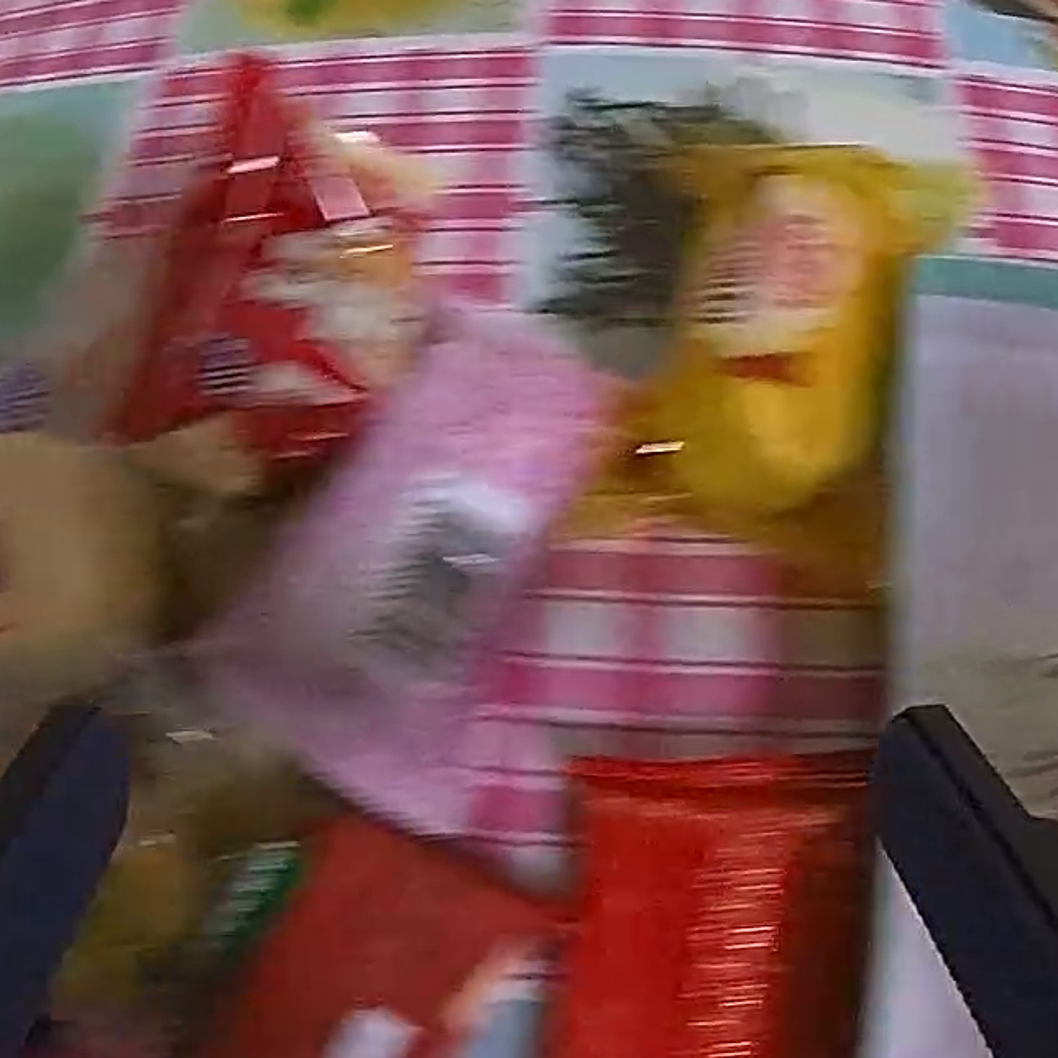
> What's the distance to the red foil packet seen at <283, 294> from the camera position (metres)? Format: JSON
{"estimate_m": 0.176}
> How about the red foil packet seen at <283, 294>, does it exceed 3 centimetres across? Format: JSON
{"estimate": true}
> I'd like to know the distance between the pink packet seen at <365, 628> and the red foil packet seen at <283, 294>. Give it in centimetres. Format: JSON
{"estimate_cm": 6.1}
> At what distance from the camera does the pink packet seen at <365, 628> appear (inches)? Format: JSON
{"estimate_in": 7.0}
